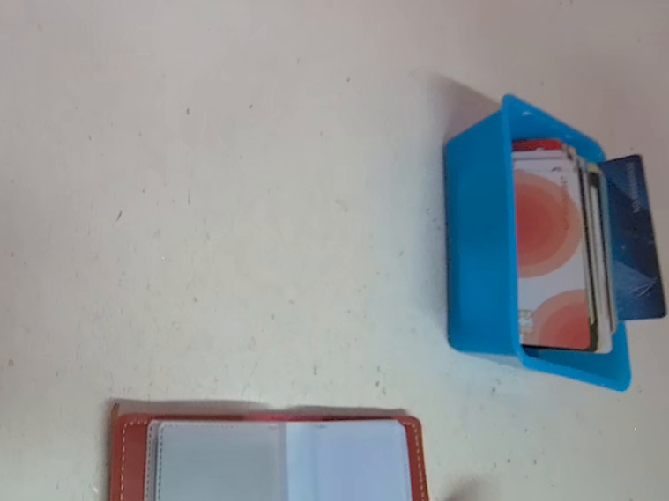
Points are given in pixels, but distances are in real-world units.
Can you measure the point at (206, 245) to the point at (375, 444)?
112 mm
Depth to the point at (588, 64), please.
517 mm
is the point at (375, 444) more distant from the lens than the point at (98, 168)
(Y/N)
Y
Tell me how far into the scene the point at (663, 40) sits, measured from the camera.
621 mm
